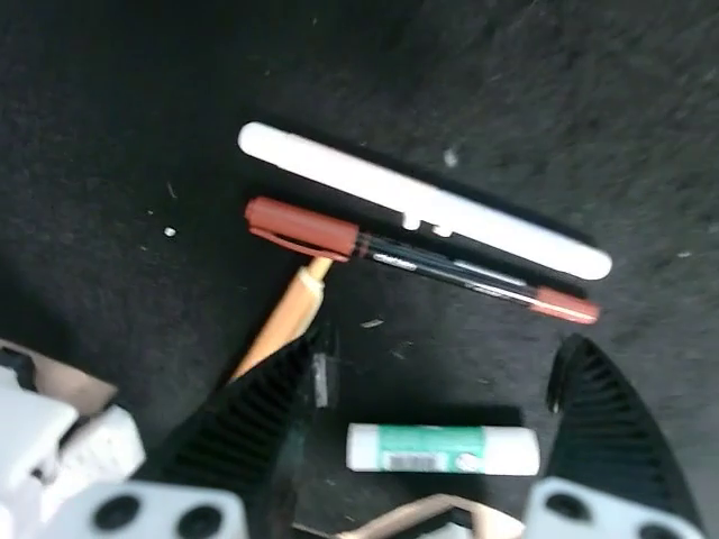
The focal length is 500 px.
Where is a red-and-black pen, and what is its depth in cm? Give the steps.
Position in the image: (303, 230)
Edge pixels: (245, 213), (596, 319)
Size in pixels = √((596 - 245)² + (319 - 213)²) = 367 px
Real size ≈ 14.8 cm
Depth = focal length · real size / size in pixels = 500 · 14.8 / 367 = 20.2 cm
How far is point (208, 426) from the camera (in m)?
0.096
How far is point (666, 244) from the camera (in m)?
0.203
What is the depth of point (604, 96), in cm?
18.1
